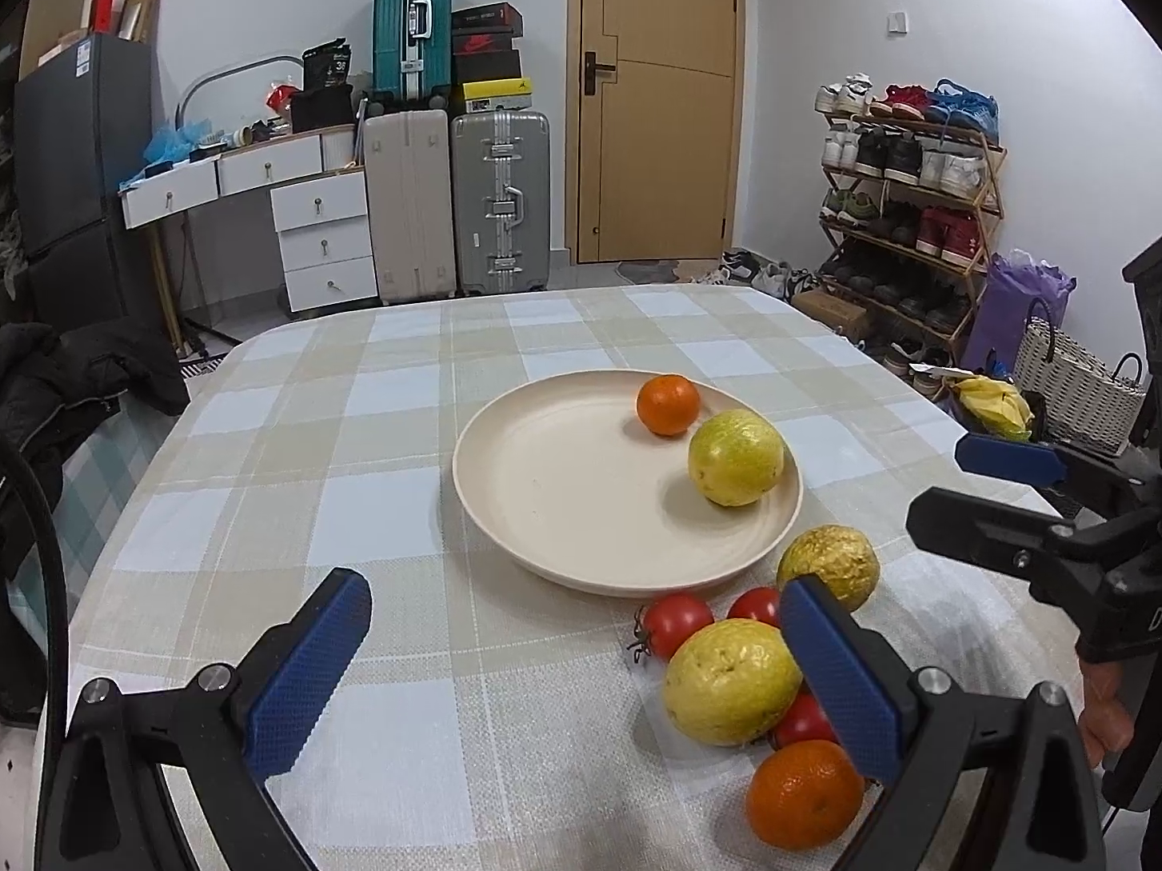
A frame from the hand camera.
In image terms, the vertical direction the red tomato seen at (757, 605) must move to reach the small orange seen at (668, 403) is up.
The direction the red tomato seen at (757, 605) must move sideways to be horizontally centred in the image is left.
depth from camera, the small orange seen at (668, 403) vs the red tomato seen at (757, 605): farther
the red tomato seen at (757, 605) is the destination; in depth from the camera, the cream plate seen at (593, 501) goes closer
